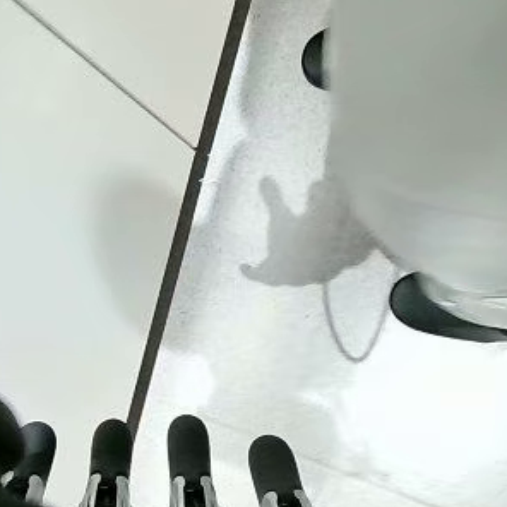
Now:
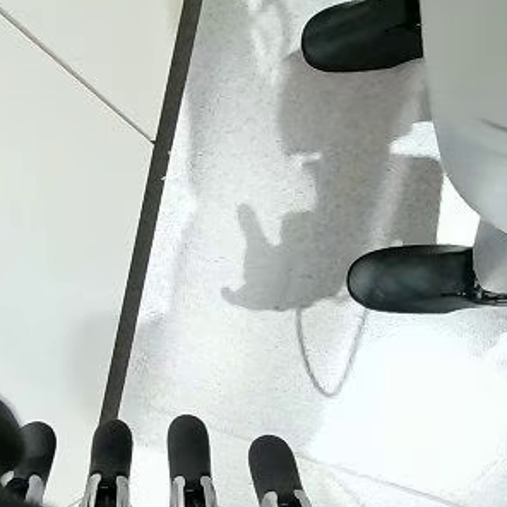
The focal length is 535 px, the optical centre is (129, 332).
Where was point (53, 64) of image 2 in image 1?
[103, 83]
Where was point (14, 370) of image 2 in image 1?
[50, 374]
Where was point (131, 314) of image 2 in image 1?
[162, 313]
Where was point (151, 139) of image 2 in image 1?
[192, 146]
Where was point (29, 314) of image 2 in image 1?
[67, 321]
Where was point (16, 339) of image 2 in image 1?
[53, 346]
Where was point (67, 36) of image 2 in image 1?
[117, 55]
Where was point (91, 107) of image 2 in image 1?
[136, 120]
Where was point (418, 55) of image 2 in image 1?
hidden
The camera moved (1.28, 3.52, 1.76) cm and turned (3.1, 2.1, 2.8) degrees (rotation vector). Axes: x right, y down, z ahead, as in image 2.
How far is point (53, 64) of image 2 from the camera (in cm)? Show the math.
Match in image 1: (103, 83)
Lens distortion: too large to triangulate
Estimated depth ≈ 41.6 cm
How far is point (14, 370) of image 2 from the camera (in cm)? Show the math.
Match in image 1: (50, 374)
Lens distortion: small
Without the rotation = (50, 374) rotated by (-3.1, -2.1, -2.8) degrees = (32, 408)
Disparity in y = 408 − 370 = 38 px
Pixels from centre = 408 − 332 = 76 px
Depth = (focal length × move down − pixels from centre × move ahead) ÷ disparity = (535 × 3.52 − 76 × 1.76) ÷ 38 = (1883.2 − 133.76) ÷ 38 = 1749.44 ÷ 38 = 46.0 cm
